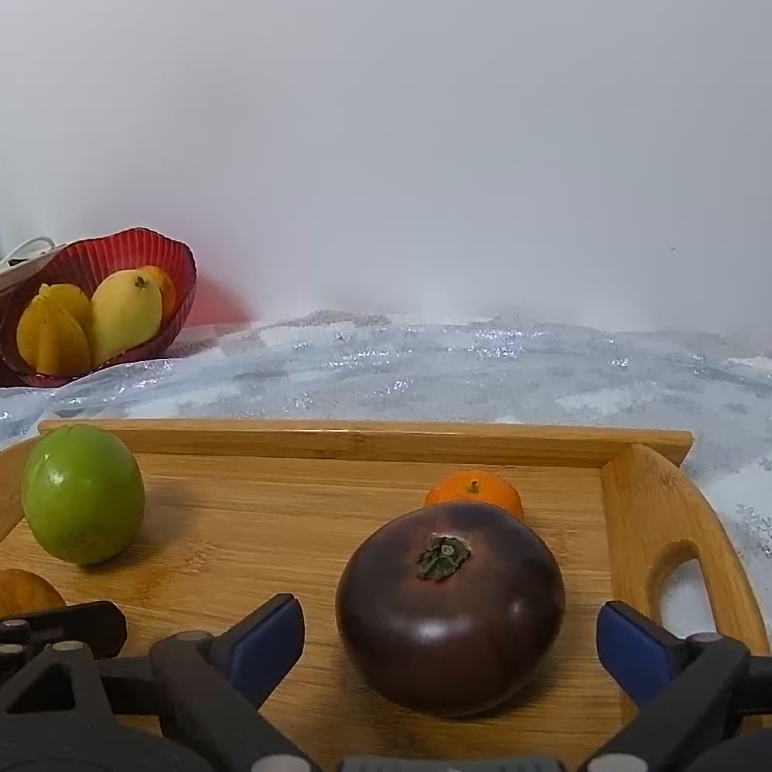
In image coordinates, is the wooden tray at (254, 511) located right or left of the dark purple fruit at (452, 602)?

left

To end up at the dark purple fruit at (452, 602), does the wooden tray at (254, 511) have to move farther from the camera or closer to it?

closer

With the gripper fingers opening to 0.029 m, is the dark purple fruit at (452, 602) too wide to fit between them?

yes

